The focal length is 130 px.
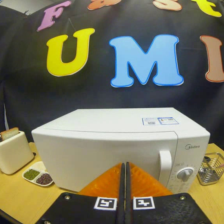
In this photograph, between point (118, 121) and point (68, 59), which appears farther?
point (68, 59)

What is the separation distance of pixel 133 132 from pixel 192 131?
11.1 centimetres

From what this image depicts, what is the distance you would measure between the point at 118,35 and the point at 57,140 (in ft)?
2.035

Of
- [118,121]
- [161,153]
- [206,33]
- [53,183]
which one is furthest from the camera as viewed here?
[206,33]

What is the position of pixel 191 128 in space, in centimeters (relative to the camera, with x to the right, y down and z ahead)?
(15.8, 3.8, 22.2)

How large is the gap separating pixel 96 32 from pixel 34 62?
1.417 ft

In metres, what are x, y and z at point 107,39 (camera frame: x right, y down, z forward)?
(-0.035, -0.430, 0.567)

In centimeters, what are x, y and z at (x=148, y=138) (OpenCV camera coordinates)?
(6.0, 5.2, 20.5)

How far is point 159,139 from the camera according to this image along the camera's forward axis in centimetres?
20.3

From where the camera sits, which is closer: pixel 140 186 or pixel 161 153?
pixel 140 186

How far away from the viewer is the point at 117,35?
0.552 meters

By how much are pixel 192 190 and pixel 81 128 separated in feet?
1.237

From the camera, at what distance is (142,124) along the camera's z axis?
269mm

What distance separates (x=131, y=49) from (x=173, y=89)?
0.302 metres

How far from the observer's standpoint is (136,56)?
21.79 inches

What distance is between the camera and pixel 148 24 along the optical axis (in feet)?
1.640

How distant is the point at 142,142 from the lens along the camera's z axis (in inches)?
8.13

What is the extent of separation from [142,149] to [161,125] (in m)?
0.080

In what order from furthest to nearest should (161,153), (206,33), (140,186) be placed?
(206,33) → (161,153) → (140,186)

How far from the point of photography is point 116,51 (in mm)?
570

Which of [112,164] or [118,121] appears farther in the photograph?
[118,121]

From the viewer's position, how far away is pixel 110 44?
56.9 centimetres

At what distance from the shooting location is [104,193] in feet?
0.273
